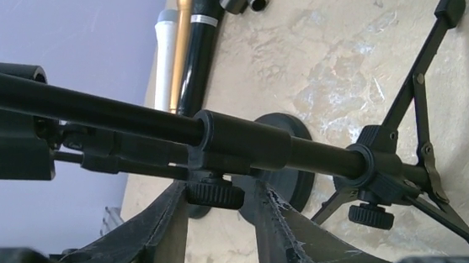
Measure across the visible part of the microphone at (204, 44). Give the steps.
True span ≈ 3.7 cm
Opposite edges: (189, 42), (216, 46)
Span in pixels = √((216 − 189)² + (46 − 42)²) = 27 px
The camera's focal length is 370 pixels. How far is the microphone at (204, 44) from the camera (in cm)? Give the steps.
Depth = focal length × true span ÷ span in pixels = 370 × 3.7 ÷ 27 = 50.7 cm
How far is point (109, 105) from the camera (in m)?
0.126
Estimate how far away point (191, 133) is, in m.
0.136
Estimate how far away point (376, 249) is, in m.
0.241
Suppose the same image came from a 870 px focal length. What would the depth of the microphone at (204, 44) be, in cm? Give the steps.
Depth = focal length × true span ÷ span in pixels = 870 × 3.7 ÷ 27 = 119.2 cm
